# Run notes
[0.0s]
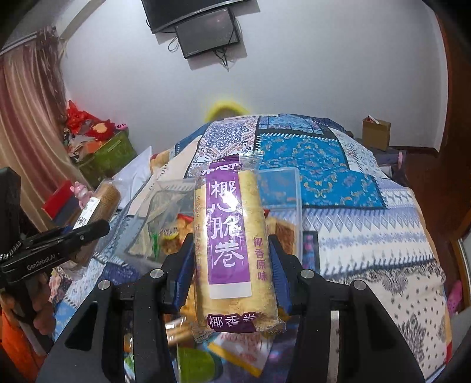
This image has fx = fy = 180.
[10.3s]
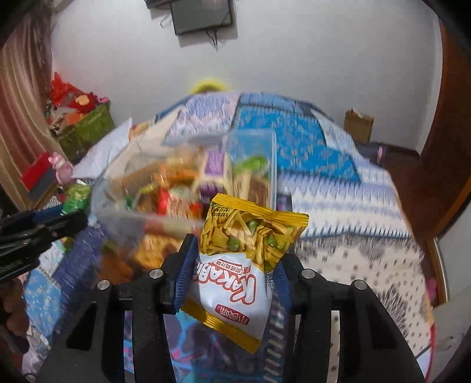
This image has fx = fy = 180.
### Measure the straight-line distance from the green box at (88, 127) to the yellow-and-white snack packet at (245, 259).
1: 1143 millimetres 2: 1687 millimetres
2

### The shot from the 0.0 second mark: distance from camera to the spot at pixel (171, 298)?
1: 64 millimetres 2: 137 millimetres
1

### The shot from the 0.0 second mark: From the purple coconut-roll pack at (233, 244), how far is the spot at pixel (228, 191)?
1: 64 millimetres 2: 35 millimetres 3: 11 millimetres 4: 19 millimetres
2

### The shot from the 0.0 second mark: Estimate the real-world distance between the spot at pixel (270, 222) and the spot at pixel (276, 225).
8 millimetres

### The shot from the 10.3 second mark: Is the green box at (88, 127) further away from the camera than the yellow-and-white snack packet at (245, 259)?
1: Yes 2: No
1

